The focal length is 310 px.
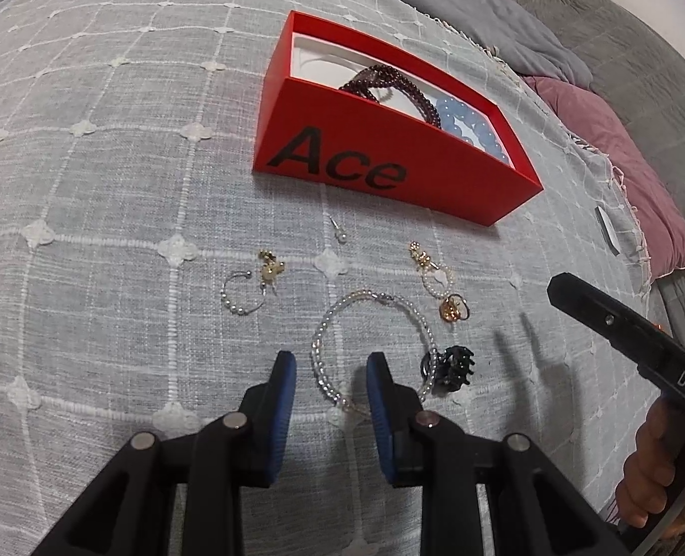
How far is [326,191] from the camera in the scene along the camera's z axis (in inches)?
6.31

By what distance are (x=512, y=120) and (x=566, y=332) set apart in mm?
318

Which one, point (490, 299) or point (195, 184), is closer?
point (195, 184)

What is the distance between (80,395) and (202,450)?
6.6cm

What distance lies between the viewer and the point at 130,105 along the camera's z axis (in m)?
0.126

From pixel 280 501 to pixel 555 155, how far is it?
579 mm

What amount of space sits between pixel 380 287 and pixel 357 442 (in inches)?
2.96

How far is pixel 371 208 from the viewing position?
0.170 metres

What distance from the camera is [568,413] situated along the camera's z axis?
7.39 inches

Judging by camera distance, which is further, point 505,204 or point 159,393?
point 505,204

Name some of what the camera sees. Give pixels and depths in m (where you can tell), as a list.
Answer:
- clear glass-bead bracelet (369, 340)
- grey checked bedspread (93, 220): 0.101 m

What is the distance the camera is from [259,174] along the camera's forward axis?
0.480 ft

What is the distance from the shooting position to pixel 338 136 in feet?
0.420

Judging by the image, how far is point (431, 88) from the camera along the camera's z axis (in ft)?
0.599

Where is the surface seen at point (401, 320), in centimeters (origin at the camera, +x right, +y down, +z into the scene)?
(3.0, 2.1, 15.1)

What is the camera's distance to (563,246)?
27.5 centimetres

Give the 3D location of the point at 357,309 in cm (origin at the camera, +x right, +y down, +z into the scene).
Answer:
(0.7, 1.5, 14.2)

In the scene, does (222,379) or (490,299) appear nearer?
(222,379)
